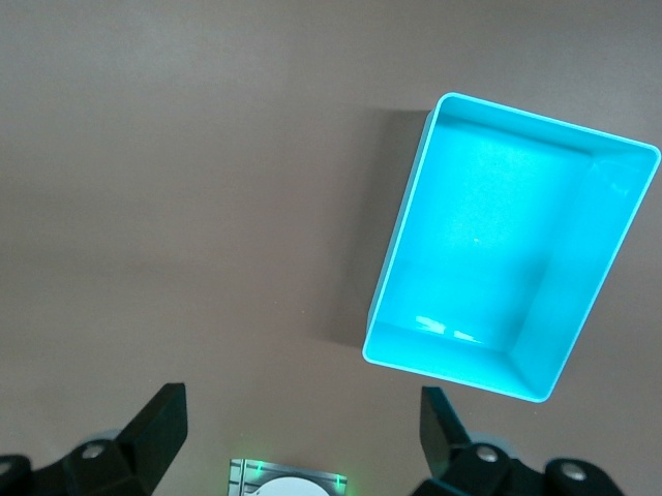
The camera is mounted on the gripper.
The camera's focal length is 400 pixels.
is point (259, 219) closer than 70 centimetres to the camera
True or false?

true

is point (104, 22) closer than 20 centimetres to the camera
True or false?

false

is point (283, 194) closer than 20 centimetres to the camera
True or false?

false

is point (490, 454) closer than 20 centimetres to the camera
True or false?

true

